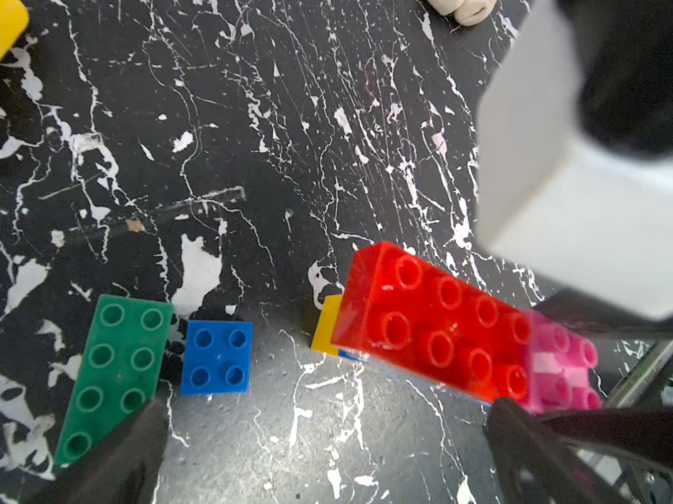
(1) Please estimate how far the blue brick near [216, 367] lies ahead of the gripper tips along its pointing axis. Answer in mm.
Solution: 52 millimetres.
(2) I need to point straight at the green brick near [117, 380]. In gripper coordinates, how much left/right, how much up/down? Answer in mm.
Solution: 92 millimetres left / 31 millimetres down.
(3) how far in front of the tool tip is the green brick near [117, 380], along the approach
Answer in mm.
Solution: 38 millimetres.
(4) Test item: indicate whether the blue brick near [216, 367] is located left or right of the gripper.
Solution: Left.
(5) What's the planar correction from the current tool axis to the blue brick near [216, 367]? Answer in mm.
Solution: 54 millimetres left / 40 millimetres down.
